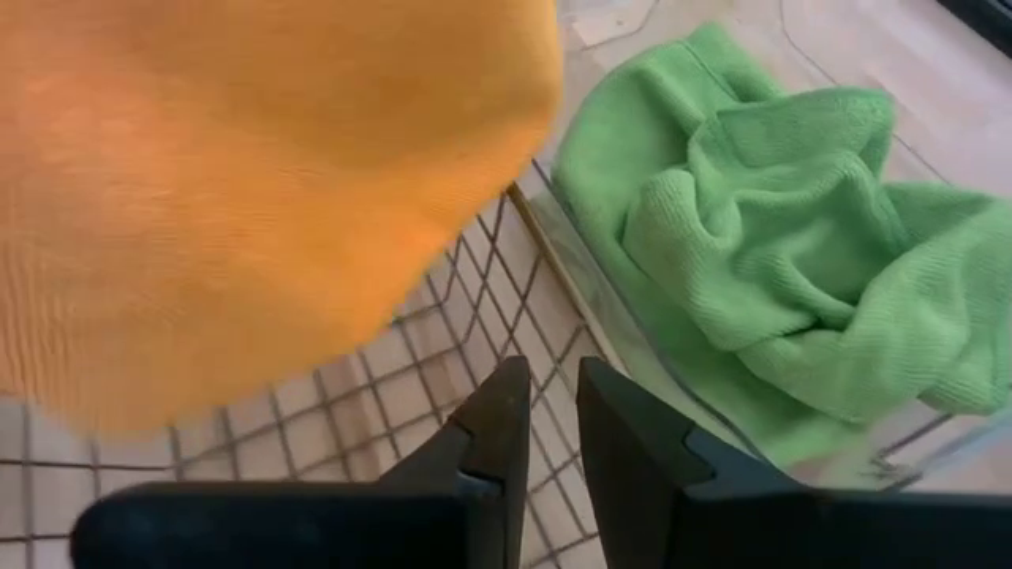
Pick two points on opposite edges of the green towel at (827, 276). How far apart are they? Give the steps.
Actual size ≈ 21.6 cm
Edges: (605, 77), (979, 413)
Size in the image = √((979 - 605)² + (413 - 77)²) = 503 px
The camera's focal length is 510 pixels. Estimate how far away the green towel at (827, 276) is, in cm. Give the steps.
Distance = focal length · actual size / size in the image = 510 · 21.6 / 503 = 21.9 cm
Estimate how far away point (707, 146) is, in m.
0.254
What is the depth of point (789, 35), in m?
0.411
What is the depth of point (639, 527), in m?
0.071
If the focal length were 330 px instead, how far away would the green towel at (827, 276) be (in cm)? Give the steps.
Distance = focal length · actual size / size in the image = 330 · 21.6 / 503 = 14.2 cm
